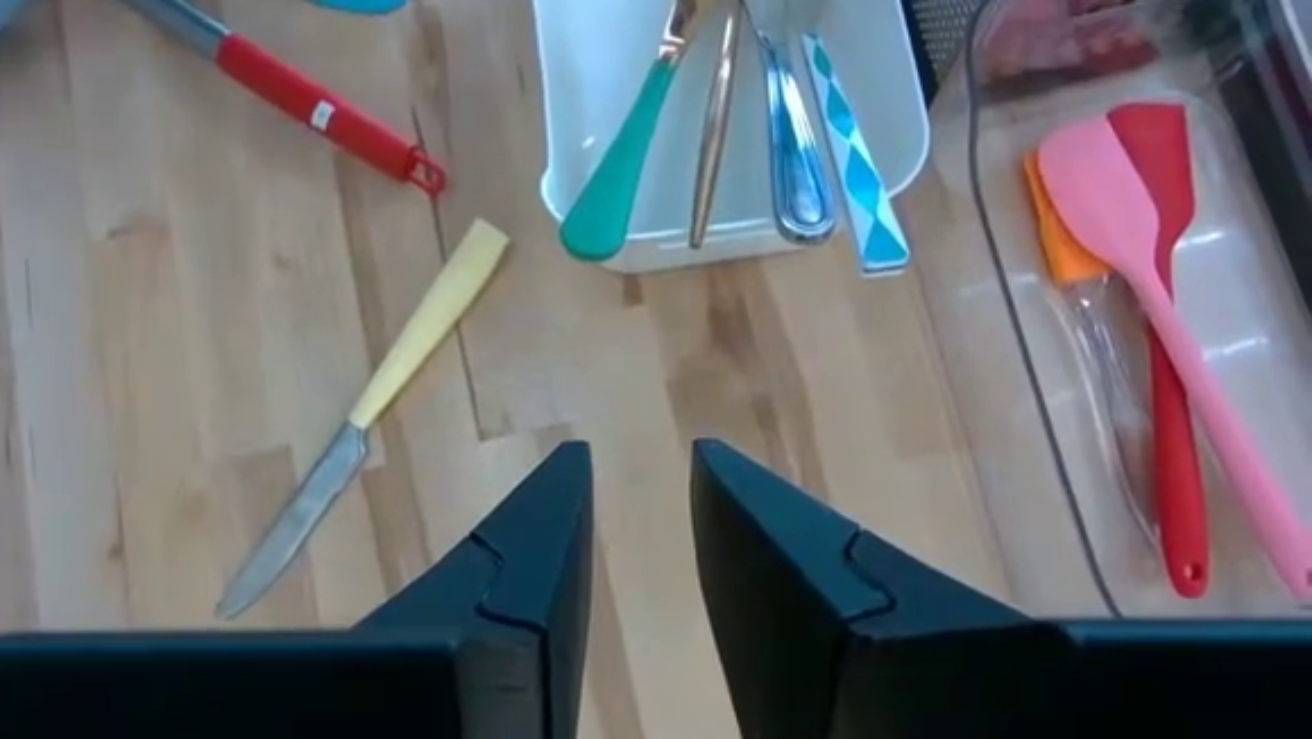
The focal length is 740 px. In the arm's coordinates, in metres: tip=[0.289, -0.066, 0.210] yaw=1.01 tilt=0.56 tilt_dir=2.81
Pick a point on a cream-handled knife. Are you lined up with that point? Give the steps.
Cream-handled knife: pixel (474, 264)
Where the gripper would land: (674, 486)
Offset right in the image: about -0.089 m
Offset up in the image: about 0.098 m
Image right, in the arm's axes = (cos(yaw), sin(yaw)) = (cos(1.01), sin(1.01)) = (0.532, 0.847)
Image up, in the arm's axes = (-sin(yaw), cos(yaw)) = (-0.847, 0.532)
Move = offset right * image right + offset up * image up = -0.089 * (0.532, 0.847) + 0.098 * (-0.847, 0.532) = (-0.130, -0.023) m
New position = tip + move = (0.289, -0.066) + (-0.130, -0.023) = (0.159, -0.089) m
Distance to move = sqrt((-0.130)^2 + (-0.023)^2) = 0.132 m
Lined up (within 0.02 m)? 0.132 >= 0.02, so no
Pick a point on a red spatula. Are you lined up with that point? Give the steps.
Red spatula: pixel (1147, 123)
Where the gripper would land: (674, 486)
Offset right in the image: about 0.210 m
Offset up in the image: about 0.158 m
Image right, in the arm's axes = (cos(yaw), sin(yaw)) = (cos(1.01), sin(1.01)) = (0.532, 0.847)
Image up, in the arm's axes = (-sin(yaw), cos(yaw)) = (-0.847, 0.532)
Move = offset right * image right + offset up * image up = 0.210 * (0.532, 0.847) + 0.158 * (-0.847, 0.532) = (-0.022, 0.262) m
New position = tip + move = (0.289, -0.066) + (-0.022, 0.262) = (0.267, 0.196) m
Distance to move = sqrt((-0.022)^2 + 0.262^2) = 0.263 m
Lined up (within 0.02 m)? 0.263 >= 0.02, so no
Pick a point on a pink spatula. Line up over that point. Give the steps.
Pink spatula: pixel (1102, 200)
Where the gripper would land: (674, 486)
Offset right in the image: about 0.182 m
Offset up in the image: about 0.119 m
Image right, in the arm's axes = (cos(yaw), sin(yaw)) = (cos(1.01), sin(1.01)) = (0.532, 0.847)
Image up, in the arm's axes = (-sin(yaw), cos(yaw)) = (-0.847, 0.532)
Move = offset right * image right + offset up * image up = 0.182 * (0.532, 0.847) + 0.119 * (-0.847, 0.532) = (-0.004, 0.217) m
New position = tip + move = (0.289, -0.066) + (-0.004, 0.217) = (0.285, 0.151) m
Distance to move = sqrt((-0.004)^2 + 0.217^2) = 0.217 m
Lined up to begin with (within 0.02 m)? 0.217 >= 0.02, so no
